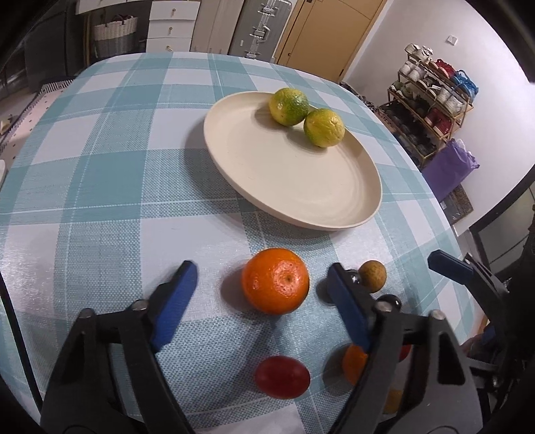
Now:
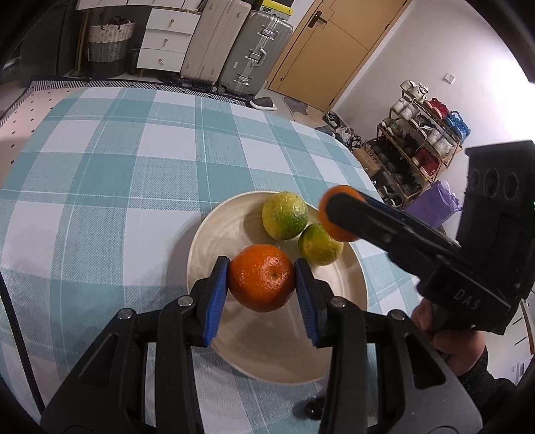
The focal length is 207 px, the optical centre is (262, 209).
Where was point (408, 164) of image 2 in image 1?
[422, 126]
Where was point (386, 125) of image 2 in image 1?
[396, 89]
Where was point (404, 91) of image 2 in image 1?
[409, 54]
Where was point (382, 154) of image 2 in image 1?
[396, 117]
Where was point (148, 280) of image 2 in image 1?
[170, 146]
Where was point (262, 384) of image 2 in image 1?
[277, 242]
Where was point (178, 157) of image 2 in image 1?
[197, 84]
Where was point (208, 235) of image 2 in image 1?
[224, 114]
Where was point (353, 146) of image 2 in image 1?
hidden
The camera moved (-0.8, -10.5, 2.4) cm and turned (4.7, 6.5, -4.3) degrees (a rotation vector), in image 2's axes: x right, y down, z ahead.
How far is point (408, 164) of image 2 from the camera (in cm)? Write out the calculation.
In image 1: (422, 126)
Lens distortion: too large to triangulate
Depth ≈ 132.3 cm
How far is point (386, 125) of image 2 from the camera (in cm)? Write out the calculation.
In image 1: (396, 89)
Lens distortion: too large to triangulate
Depth ≈ 131.9 cm
